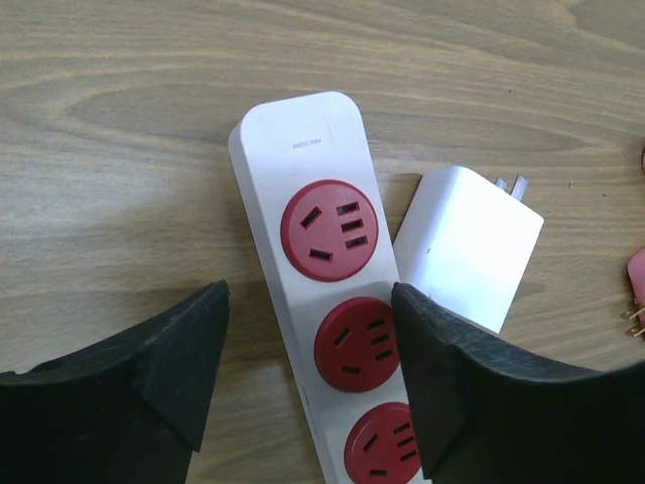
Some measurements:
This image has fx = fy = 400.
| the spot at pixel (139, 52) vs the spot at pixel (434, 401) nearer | the spot at pixel (434, 401) |
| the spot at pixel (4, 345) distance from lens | 13.5 cm |
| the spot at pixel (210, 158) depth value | 15.4 cm |
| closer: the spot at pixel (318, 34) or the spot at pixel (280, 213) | the spot at pixel (280, 213) |
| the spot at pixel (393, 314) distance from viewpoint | 14.7 cm |
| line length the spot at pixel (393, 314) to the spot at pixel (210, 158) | 9.2 cm |
